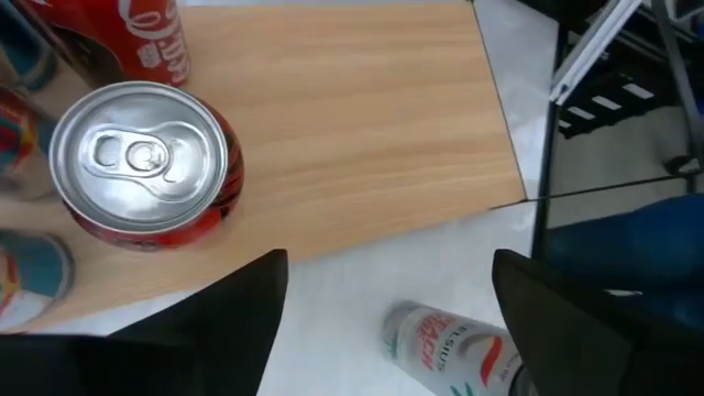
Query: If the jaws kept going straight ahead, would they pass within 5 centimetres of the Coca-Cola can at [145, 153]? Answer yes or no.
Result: No
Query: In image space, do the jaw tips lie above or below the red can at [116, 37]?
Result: Below
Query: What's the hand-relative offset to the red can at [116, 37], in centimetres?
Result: Left by 11.7 centimetres, up by 7.0 centimetres, forward by 7.6 centimetres
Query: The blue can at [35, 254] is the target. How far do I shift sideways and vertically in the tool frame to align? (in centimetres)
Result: Left by 16.8 centimetres, down by 2.8 centimetres
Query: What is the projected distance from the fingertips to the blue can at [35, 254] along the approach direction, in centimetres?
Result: 5.7 centimetres
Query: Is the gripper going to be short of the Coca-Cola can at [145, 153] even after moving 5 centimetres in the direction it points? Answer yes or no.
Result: No
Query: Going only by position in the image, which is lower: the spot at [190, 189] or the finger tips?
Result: The finger tips
